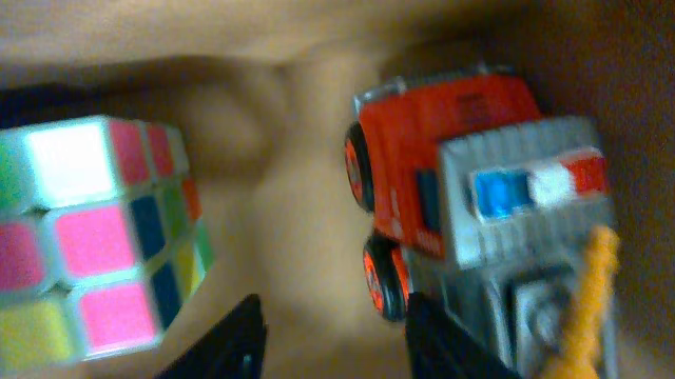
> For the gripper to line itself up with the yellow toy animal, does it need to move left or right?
right
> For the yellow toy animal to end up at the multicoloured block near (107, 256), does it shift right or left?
left
